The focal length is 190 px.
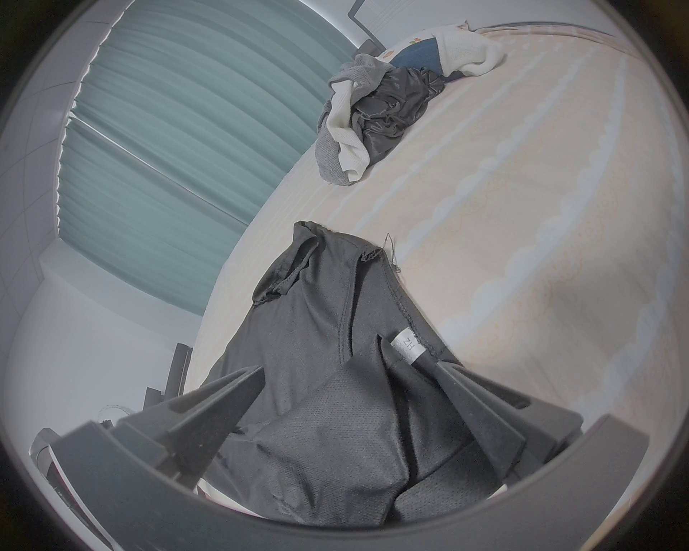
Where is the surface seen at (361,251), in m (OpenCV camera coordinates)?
(0.016, -0.022, 0.165)

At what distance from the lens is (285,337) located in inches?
8.28

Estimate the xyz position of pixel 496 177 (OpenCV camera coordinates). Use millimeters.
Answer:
(120, -77, 110)

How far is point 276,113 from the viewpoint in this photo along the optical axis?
105.2 cm

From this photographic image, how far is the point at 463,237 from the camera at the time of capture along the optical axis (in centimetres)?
11.5

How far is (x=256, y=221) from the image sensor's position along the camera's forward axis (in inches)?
39.09

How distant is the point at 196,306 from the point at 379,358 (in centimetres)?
278.3

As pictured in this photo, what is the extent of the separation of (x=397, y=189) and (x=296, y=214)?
0.29 metres

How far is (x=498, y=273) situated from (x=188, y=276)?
2476 mm

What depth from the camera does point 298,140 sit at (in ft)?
4.02

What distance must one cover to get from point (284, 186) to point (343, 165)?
2.337 ft

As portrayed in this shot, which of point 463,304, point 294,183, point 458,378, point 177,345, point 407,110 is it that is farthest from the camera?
point 177,345

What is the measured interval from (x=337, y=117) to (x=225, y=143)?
1463 mm

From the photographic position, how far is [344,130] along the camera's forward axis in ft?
0.75

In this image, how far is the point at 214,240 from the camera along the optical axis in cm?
156.6

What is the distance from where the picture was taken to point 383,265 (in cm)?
15.3

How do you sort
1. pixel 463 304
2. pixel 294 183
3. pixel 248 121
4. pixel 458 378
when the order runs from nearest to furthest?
pixel 458 378 → pixel 463 304 → pixel 294 183 → pixel 248 121

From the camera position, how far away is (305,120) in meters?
1.14

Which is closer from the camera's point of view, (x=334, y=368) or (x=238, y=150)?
(x=334, y=368)

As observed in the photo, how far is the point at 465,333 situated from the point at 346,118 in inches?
11.92

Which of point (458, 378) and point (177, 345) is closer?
point (458, 378)

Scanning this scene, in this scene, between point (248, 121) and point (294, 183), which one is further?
point (248, 121)

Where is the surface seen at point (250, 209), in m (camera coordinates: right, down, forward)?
(-0.823, -0.581, 1.487)
